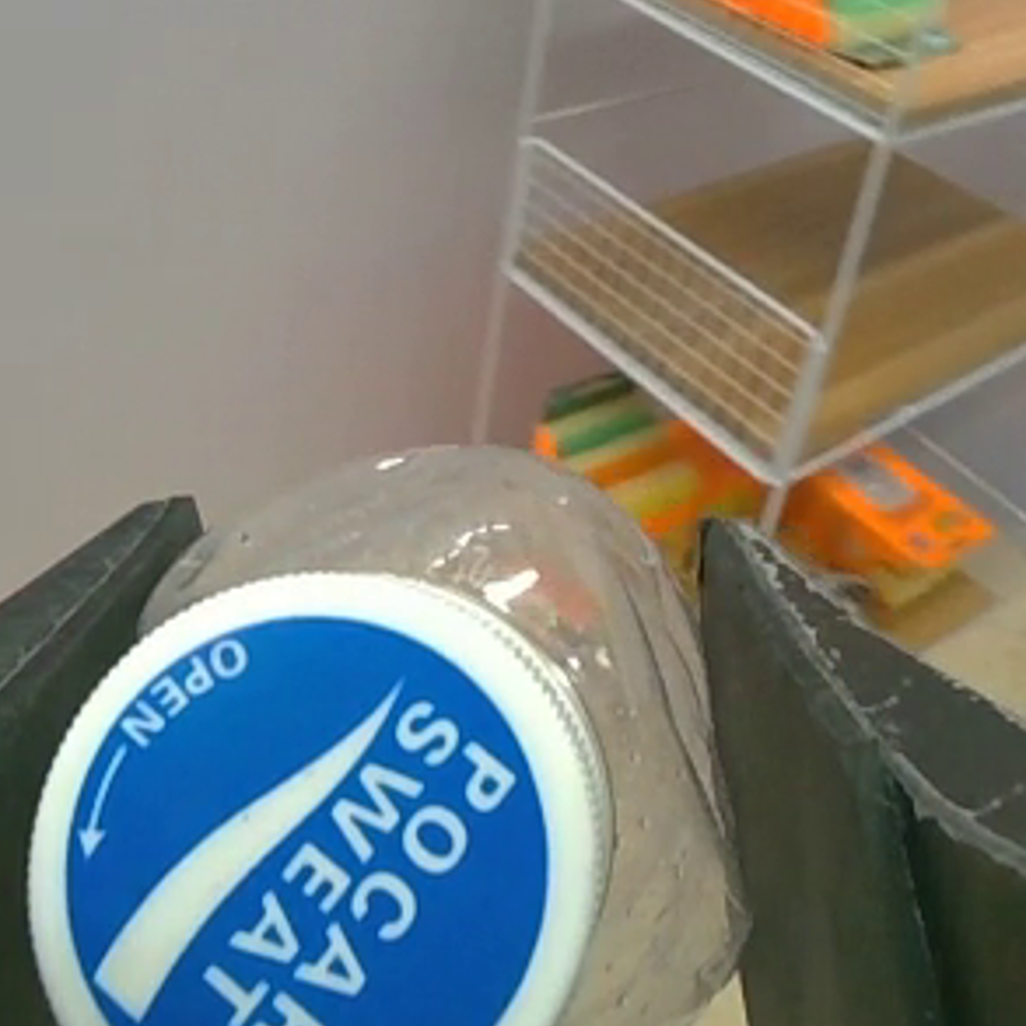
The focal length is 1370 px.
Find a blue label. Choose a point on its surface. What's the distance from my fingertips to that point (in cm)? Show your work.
Where the fingertips would meet: pixel (447, 545), depth ≈ 14.8 cm
Blue label: pixel (309, 831), depth ≈ 8.4 cm
Forward = object depth − fingertip depth = 8.4 − 14.8 = -6.4 cm
Right of the fingertips ≈ -0.5 cm
Down from the fingertips ≈ 0.7 cm
Total distance = √(forward² + right² + down²) = √((-6.4)² + (-0.5)² + 0.7²) = 6.5 cm
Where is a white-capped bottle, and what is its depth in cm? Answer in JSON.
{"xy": [379, 877], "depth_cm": 8.3}
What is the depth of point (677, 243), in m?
0.608
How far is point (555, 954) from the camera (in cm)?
8.1
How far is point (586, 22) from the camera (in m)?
0.716
